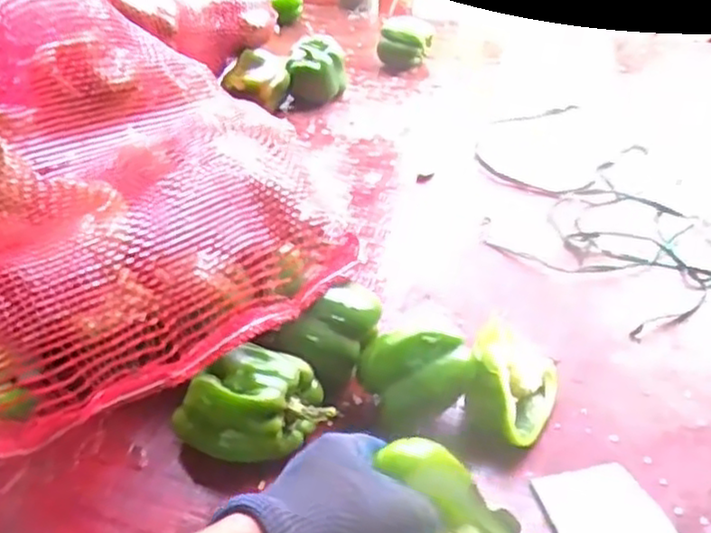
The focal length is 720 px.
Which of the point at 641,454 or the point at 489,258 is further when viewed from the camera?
the point at 489,258

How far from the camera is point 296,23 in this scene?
1.25m

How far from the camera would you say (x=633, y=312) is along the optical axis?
26.22 inches

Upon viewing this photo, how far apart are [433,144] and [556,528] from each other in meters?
0.53

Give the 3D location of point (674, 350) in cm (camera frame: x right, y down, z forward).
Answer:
(27.6, 7.2, 63.1)

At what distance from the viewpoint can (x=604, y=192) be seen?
81.0cm

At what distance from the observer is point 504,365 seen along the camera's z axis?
0.55 metres

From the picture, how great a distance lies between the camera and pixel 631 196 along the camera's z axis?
0.80 meters

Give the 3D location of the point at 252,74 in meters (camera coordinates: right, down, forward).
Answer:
(-0.137, -0.255, 0.947)

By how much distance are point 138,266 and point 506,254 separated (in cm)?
39.5

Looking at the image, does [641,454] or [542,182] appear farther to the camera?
[542,182]

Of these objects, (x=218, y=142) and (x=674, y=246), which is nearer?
(x=218, y=142)

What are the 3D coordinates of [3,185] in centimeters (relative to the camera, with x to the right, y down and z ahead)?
(-25.9, -6.0, 51.8)

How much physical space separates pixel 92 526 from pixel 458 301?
0.37m

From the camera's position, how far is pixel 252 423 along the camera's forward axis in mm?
526

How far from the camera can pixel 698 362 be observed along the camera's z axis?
0.62 meters

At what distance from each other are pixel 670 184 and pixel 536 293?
0.24 metres

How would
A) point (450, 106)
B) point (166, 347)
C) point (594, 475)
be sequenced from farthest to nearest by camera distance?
point (450, 106)
point (594, 475)
point (166, 347)

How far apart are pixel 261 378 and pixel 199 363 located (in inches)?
1.96

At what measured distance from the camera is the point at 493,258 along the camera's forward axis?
73.6cm

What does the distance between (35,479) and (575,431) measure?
0.42m

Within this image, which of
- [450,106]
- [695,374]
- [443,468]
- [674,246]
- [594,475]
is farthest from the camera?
[450,106]

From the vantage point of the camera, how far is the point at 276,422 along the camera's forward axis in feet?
1.73
